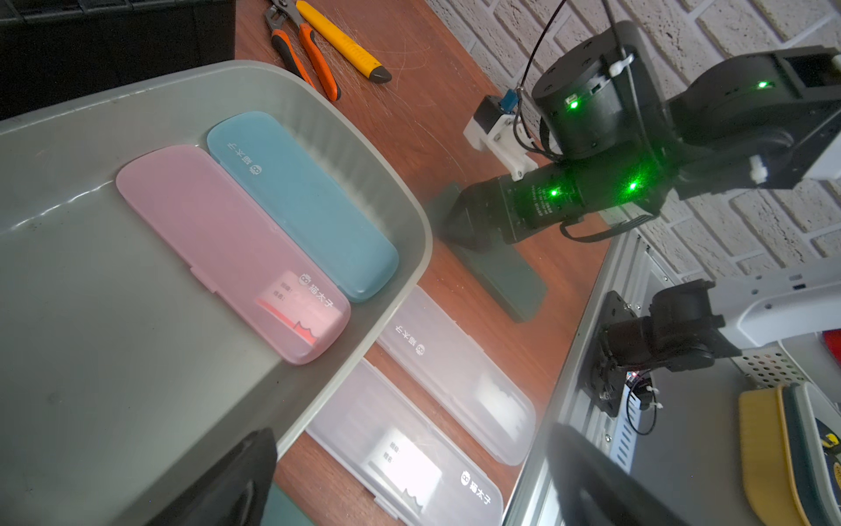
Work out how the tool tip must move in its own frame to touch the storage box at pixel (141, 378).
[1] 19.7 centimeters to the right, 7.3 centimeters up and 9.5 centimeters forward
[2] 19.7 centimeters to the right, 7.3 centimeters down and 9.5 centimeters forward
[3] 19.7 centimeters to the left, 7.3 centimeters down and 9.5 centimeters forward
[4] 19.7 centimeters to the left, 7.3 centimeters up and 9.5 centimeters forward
3
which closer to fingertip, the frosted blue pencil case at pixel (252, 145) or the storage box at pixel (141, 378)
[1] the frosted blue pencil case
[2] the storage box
2
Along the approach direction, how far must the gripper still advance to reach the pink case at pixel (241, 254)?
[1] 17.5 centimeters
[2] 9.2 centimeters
1
